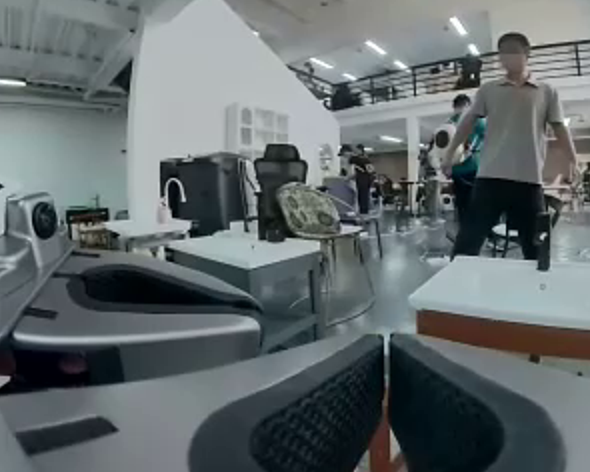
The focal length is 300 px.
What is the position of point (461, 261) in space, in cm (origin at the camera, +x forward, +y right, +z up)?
(93.3, 55.6, -10.0)

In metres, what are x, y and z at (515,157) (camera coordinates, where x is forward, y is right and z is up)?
(1.328, 1.190, 0.416)

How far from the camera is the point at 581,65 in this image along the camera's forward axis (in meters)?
3.525

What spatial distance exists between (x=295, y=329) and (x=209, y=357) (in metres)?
1.299

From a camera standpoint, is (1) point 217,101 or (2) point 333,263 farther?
(1) point 217,101

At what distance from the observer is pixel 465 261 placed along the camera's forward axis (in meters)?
0.926

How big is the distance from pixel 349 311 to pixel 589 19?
704.5 centimetres

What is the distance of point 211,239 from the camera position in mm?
1723

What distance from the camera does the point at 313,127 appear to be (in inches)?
217.23

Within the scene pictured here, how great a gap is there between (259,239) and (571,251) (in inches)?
114.23

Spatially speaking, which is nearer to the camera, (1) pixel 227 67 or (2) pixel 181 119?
(2) pixel 181 119

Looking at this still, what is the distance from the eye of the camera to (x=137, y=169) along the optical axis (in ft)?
9.107

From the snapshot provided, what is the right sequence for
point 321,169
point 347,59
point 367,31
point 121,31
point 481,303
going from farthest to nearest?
point 347,59
point 367,31
point 321,169
point 121,31
point 481,303

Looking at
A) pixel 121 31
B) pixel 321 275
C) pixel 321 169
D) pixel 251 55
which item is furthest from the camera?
pixel 321 169

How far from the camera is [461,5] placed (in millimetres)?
4974

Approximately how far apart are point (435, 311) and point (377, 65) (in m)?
8.910

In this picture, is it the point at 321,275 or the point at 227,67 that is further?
the point at 227,67

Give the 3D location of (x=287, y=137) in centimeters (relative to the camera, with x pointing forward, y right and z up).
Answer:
(498.8, -17.7, 163.9)

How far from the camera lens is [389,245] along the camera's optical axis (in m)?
3.443

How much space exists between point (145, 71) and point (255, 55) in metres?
2.268

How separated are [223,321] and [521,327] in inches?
25.67

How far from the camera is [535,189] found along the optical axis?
1327 millimetres

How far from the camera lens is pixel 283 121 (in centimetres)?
485.1
